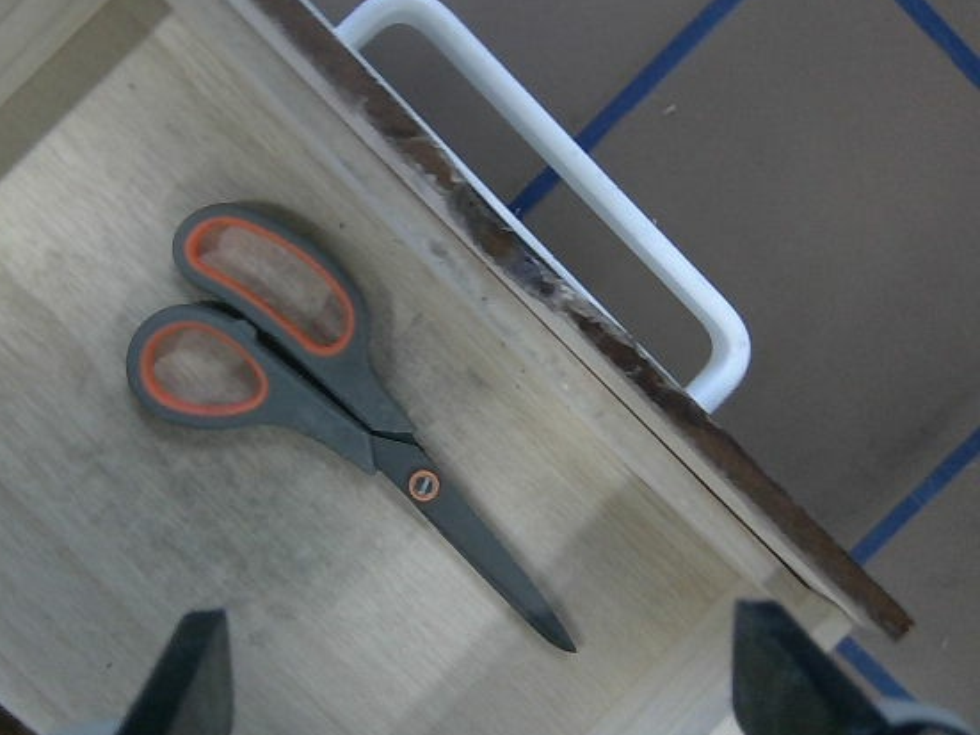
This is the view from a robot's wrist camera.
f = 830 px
What distance along the pointing axis separates the jaws from the scissors at (271, 355), in centimeters? A rough figure will do.
Answer:
12
Tell me the end-effector-frame translation to the handle at (393, 8). Measure in centimeters. A rough figure will do.
Answer:
2 to the left, 14 up, 10 forward
what's the side-to-side gap from the fingers to the scissors at (271, 355)
Measure in centimeters. A rough figure will do.
Answer:
6 to the left
